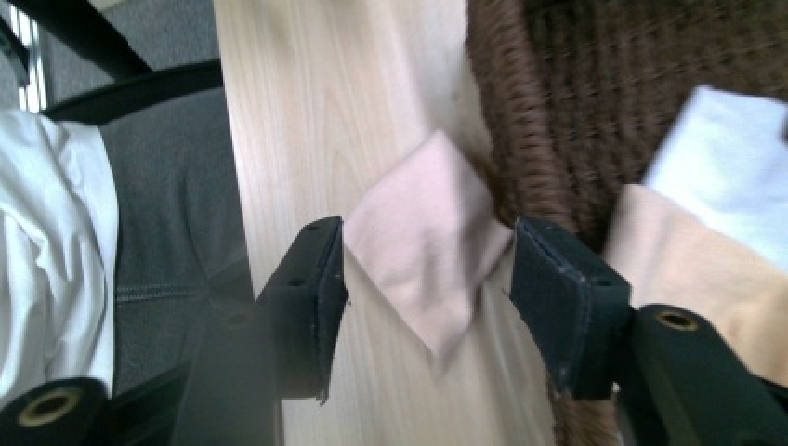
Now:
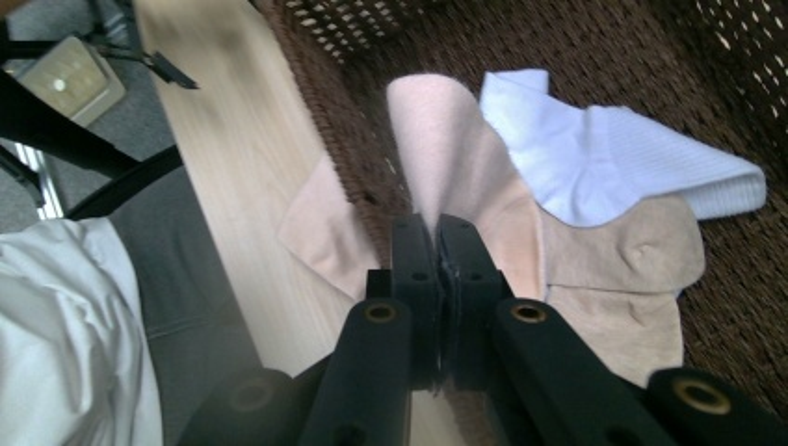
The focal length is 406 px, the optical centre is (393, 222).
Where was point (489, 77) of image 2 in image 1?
[703, 94]
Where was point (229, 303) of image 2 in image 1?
[227, 276]
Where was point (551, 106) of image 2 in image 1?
[782, 160]
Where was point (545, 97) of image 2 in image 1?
[777, 144]
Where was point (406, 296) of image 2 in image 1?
on the gripper
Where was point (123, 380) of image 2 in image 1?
[70, 348]
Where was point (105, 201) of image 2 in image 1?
[100, 106]
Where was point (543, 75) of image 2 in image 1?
[781, 111]
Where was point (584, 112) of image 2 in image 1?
out of view
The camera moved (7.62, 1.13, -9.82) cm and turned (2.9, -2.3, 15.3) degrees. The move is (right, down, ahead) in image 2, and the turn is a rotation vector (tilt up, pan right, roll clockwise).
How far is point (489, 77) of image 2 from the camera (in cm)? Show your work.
Same point in image 1: (703, 94)
Lens distortion: small
Corrected for the turn = (703, 94) rotated by (-2.9, 2.3, -15.3) degrees = (680, 33)
Shift in x = 680 − 489 = 191 px
Pixels from centre = 680 − 393 = 287 px
Depth = (focal length × move right − pixels from centre × move ahead) ÷ shift = (406 × 7.62 − 287 × (-9.82)) ÷ 191 = (3093.72 − (-2818.34)) ÷ 191 = 5912.06 ÷ 191 = 31.0 cm
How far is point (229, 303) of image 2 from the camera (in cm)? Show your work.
Same point in image 1: (227, 276)
Lens distortion: small
Corrected for the turn = (227, 276) rotated by (-2.9, 2.3, -15.3) degrees = (267, 336)
Shift in x = 267 − 229 = 38 px
Pixels from centre = 267 − 393 = -126 px
Depth = (focal length × move right − pixels from centre × move ahead) ÷ shift = (406 × 7.62 − (-126) × (-9.82)) ÷ 38 = (3093.72 − 1237.32) ÷ 38 = 1856.4 ÷ 38 = 48.9 cm
